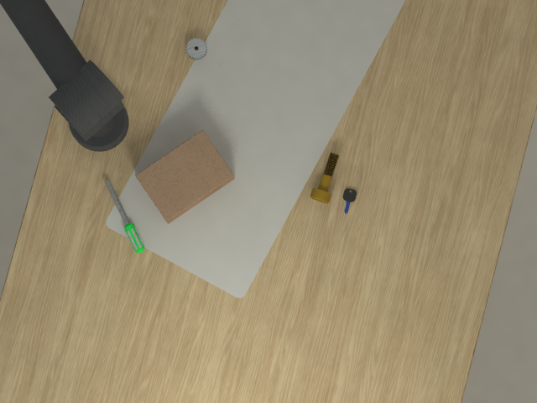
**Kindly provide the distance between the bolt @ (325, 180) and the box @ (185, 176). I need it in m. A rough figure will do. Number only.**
0.2

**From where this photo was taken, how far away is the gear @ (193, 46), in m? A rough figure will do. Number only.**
2.8

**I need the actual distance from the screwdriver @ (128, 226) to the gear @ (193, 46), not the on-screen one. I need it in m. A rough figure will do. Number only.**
0.3

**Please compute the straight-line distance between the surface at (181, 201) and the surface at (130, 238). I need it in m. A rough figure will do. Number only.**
0.1

